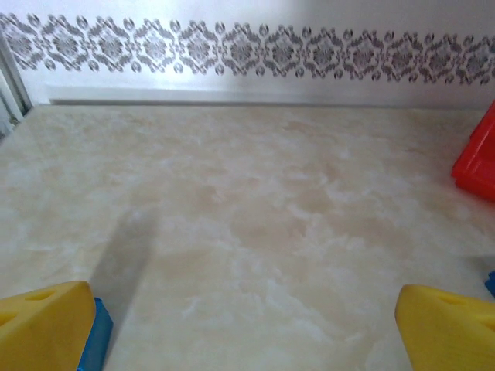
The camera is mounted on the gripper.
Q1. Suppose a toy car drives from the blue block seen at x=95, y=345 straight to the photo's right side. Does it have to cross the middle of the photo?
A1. yes

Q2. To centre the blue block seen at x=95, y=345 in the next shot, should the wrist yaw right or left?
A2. left

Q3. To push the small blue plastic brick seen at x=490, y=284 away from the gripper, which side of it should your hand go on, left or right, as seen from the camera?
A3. left

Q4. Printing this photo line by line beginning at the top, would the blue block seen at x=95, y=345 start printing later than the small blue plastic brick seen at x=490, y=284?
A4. yes

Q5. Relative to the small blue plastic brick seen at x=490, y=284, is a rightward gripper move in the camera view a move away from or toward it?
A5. toward

